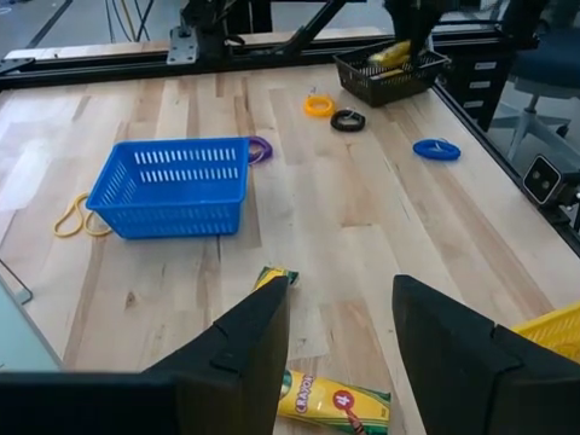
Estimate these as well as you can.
farther-by pixel (285, 126) vs pixel (88, 405):
535 mm
est. distance pixel (88, 405) to pixel (34, 23):
4116 mm
far object pixel (34, 23) vs pixel (196, 291):
pixel (34, 23)
